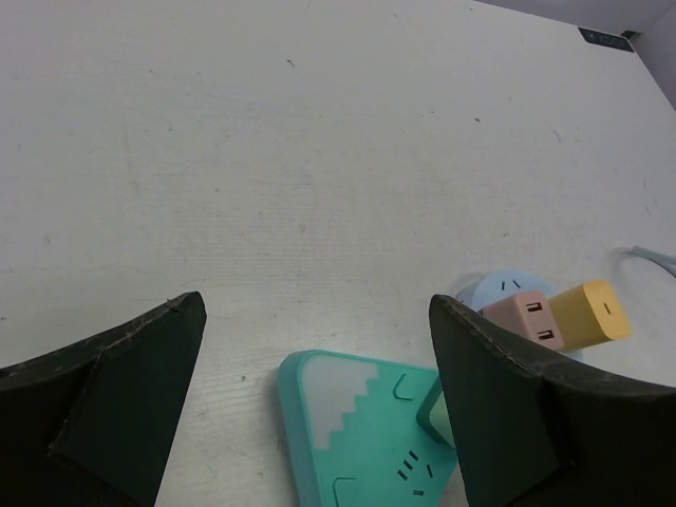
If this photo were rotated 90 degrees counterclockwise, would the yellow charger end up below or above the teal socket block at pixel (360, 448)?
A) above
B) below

A) above

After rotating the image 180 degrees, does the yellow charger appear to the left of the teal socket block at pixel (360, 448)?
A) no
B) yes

B) yes

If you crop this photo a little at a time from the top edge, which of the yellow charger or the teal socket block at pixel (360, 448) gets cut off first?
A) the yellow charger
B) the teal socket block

A) the yellow charger

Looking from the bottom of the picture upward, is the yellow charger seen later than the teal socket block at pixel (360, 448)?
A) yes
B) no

A) yes

